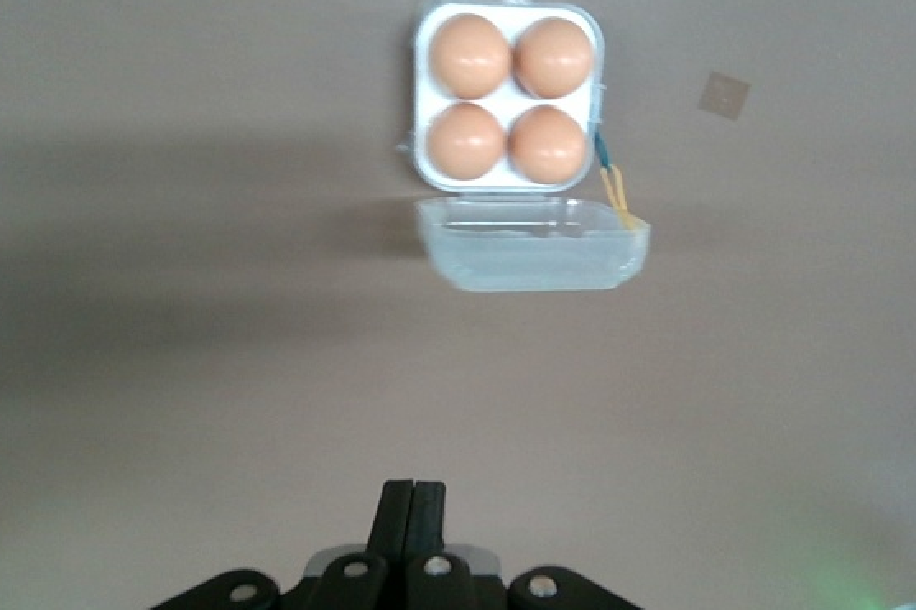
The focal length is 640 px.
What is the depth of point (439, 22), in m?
0.33
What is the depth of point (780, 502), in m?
0.53
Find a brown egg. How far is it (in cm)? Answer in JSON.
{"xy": [553, 55], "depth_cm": 32.3}
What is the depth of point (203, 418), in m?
0.42
